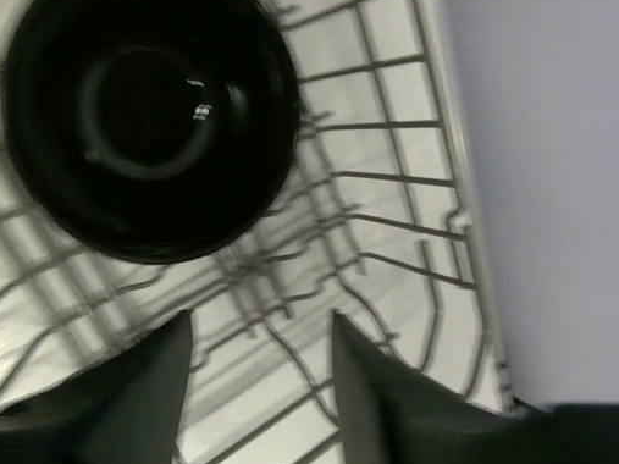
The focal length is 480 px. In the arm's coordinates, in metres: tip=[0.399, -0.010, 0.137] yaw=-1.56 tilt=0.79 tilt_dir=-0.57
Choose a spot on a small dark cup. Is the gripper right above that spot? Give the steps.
Small dark cup: at (152, 115)
Spot straight below the gripper: (155, 250)
Gap right in the image ~ -0.004 m
Gap up in the image ~ 0.067 m
Image right, in the arm's axes = (cos(yaw), sin(yaw)) = (cos(-1.56), sin(-1.56)) = (0.011, -1.000)
Image up, in the arm's axes = (-sin(yaw), cos(yaw)) = (1.000, 0.011)
Move = gap right * image right + gap up * image up = -0.004 * (0.011, -1.000) + 0.067 * (1.000, 0.011) = (0.067, 0.005) m
Goal = tip + move = (0.399, -0.010) + (0.067, 0.005) = (0.466, -0.005) m
Distance to move = sqrt(0.067**2 + 0.005**2) = 0.067 m
Lined up (within 0.02 m)? 0.067 >= 0.02, so no
